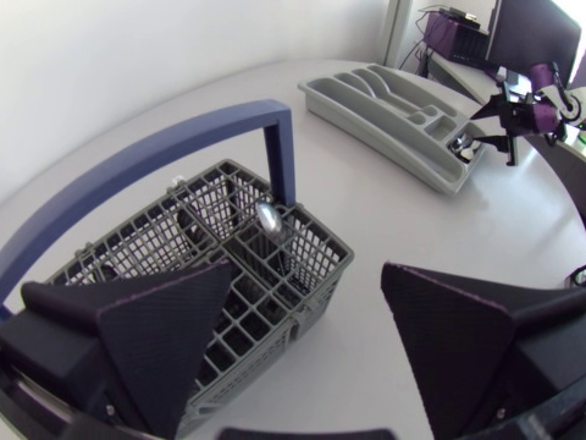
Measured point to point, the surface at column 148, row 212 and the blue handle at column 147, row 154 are 12.0 centimetres apart.
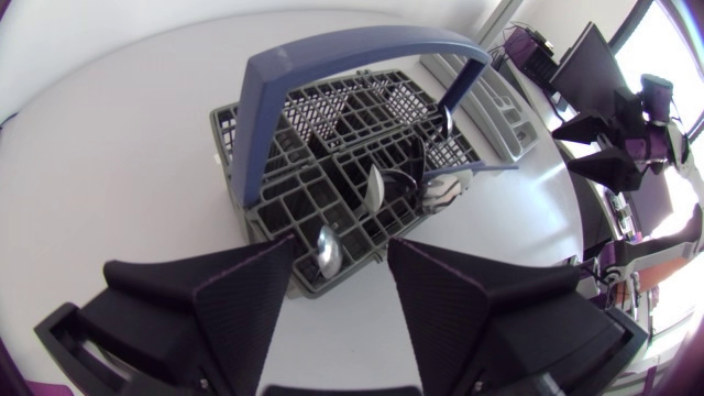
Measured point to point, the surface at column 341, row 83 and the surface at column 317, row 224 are 14.0 centimetres apart.
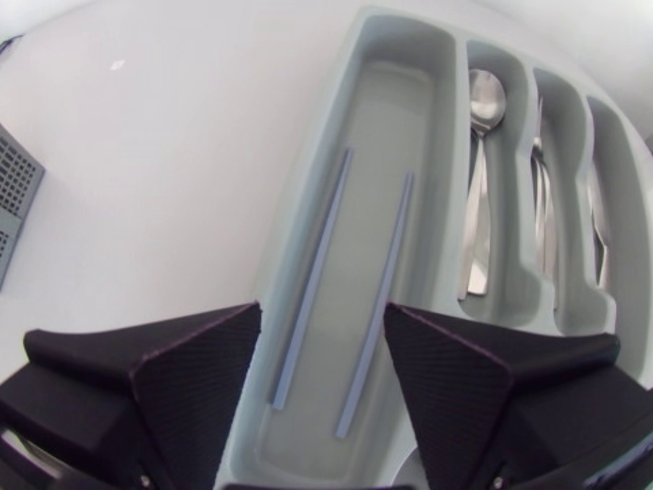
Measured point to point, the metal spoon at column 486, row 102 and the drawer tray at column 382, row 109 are 9.0 centimetres apart.
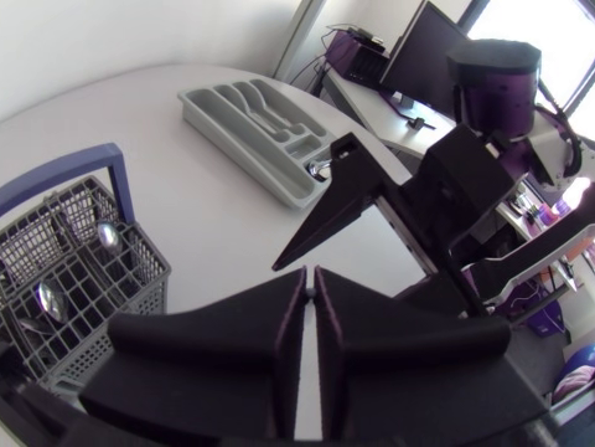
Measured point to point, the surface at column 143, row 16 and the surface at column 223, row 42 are 39.6 centimetres apart.
